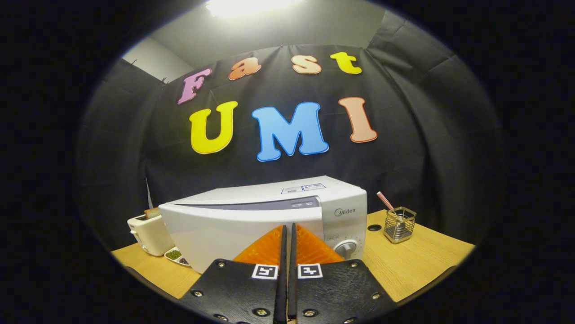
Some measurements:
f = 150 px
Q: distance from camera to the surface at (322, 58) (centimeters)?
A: The depth is 69.9 cm.
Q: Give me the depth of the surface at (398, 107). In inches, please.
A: Looks like 24.0 in.
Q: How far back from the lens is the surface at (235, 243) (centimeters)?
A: Somewhere near 16.3 cm.
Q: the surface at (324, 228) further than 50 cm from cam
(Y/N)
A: N
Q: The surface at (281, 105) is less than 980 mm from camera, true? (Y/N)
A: Y
